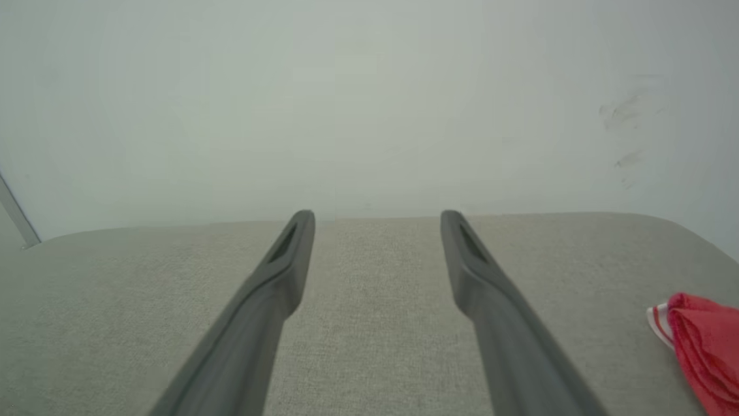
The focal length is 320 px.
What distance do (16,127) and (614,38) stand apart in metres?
1.28

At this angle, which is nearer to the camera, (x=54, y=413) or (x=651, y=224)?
(x=54, y=413)

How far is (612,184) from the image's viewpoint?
56.3 centimetres

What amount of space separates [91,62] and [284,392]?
0.78 meters

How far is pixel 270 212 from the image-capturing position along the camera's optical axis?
0.70 meters

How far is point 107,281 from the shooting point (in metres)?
0.41

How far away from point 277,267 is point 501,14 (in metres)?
0.56

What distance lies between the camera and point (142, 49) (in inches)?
23.89

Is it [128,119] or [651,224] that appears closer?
[651,224]

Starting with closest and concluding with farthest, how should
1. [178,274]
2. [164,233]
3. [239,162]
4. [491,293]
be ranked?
1. [491,293]
2. [178,274]
3. [164,233]
4. [239,162]

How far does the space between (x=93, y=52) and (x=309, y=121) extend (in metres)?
0.47

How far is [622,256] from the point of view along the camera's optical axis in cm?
34.0

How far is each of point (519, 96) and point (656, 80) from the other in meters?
0.21

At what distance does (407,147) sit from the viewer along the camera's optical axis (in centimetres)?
59.6

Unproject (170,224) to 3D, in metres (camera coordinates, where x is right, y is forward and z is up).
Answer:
(-0.485, 0.774, -0.039)

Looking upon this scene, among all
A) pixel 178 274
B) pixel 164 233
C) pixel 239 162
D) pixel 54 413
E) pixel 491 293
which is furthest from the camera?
pixel 239 162

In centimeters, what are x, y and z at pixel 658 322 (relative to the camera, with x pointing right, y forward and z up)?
(23.2, 24.5, -9.3)

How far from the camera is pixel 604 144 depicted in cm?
53.7

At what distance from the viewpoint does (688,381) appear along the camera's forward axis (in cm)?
20.9

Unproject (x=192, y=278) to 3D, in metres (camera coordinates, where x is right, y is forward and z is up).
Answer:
(-0.214, 0.388, -0.085)

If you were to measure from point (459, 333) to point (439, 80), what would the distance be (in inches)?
16.78

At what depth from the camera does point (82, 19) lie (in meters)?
0.60

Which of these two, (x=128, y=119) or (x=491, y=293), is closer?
(x=491, y=293)
